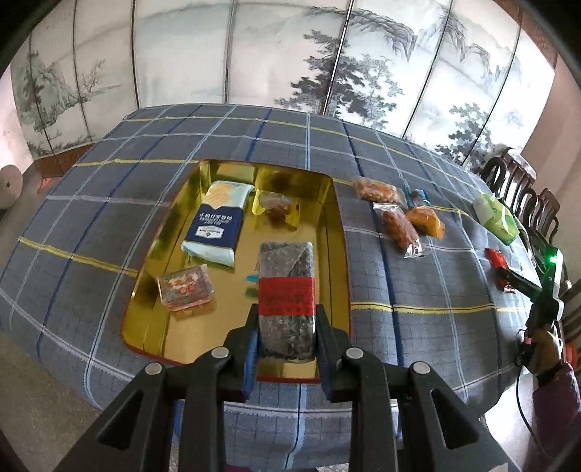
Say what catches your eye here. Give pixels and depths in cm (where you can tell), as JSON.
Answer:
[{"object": "pink wrapped square", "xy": [185, 287], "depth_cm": 18.2}, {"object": "small brown snack", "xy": [276, 205], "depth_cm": 26.5}, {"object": "gold tin", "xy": [338, 225], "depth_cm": 22.9}, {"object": "orange packet", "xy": [426, 221], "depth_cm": 30.0}, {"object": "red band", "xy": [287, 293]}]

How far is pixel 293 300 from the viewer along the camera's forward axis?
95 mm

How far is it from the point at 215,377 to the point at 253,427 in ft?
0.429

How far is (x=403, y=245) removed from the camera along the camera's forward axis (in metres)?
0.270

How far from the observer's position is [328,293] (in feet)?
0.737

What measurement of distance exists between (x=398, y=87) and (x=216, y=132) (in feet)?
3.182

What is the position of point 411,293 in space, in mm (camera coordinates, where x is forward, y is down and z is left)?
(242, 53, -156)

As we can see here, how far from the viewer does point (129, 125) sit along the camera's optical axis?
1.395 ft

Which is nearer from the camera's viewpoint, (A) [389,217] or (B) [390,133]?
(A) [389,217]

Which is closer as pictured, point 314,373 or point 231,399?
point 231,399

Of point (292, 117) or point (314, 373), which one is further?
point (292, 117)

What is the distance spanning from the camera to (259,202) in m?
0.266

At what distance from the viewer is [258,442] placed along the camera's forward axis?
133mm

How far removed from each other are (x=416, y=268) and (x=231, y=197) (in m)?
0.261

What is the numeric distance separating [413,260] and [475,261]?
0.550ft

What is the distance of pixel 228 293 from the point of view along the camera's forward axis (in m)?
0.213

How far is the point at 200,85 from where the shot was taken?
0.811m

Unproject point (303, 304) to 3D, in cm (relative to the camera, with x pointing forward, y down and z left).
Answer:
(9.5, 2.3, -0.7)
